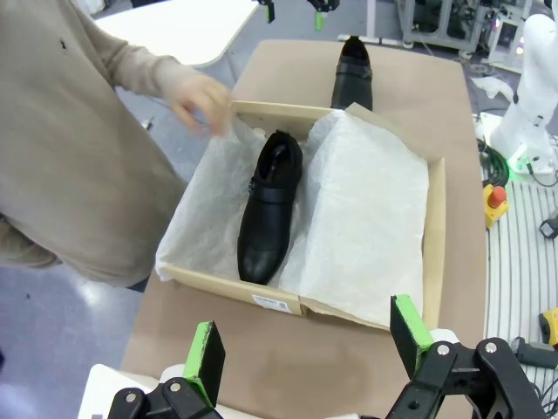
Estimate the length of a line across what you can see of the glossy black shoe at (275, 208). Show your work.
Actual size ≈ 7.5 cm
Opposite edges: (247, 203), (292, 212)
Size in pixels = √((292 − 247)² + (212 − 203)²) = 46 px
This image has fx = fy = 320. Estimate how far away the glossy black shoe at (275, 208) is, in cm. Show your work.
Distance = focal length × actual size ÷ size in pixels = 320 × 7.5 ÷ 46 = 52.2 cm
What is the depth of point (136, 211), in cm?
59.3
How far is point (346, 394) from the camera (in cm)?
42.6
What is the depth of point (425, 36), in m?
1.939
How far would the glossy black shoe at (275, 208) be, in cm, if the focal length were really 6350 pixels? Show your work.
Distance = focal length × actual size ÷ size in pixels = 6350 × 7.5 ÷ 46 = 1035.3 cm
